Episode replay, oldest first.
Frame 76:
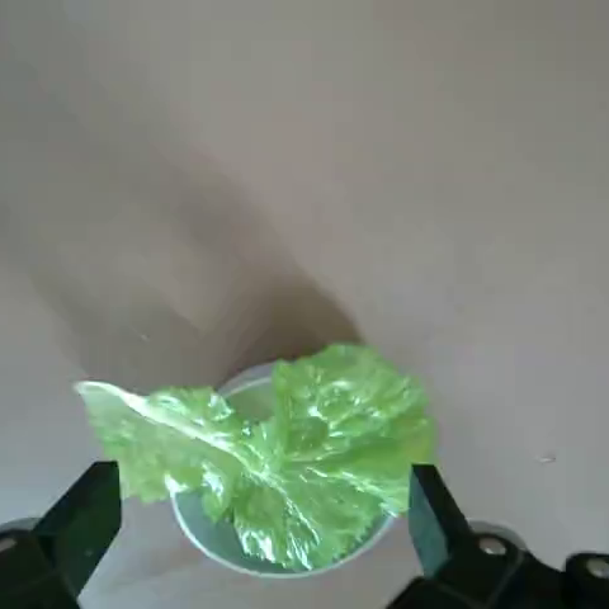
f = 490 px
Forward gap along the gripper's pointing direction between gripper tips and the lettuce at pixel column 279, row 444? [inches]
around 2.3 in
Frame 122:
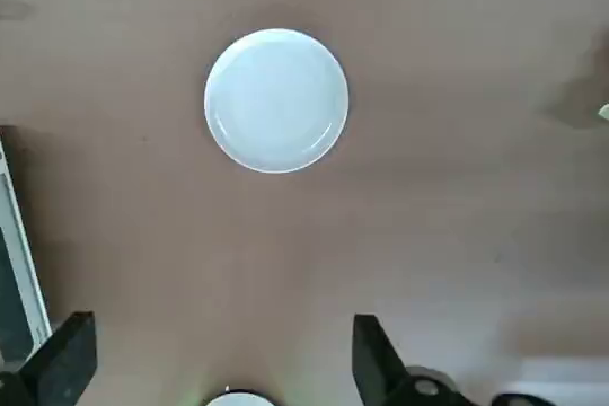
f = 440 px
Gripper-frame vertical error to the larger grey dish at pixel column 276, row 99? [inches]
3.9 in up
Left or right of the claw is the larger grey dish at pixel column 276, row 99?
right
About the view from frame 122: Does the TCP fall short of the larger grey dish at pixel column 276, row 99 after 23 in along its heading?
nope
